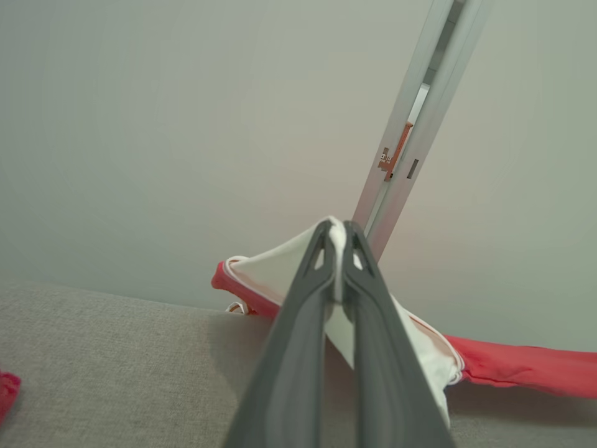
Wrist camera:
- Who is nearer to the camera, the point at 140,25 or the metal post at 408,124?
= point at 140,25
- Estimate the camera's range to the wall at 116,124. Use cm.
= 44.1
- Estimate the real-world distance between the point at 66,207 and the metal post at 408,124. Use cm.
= 54.9
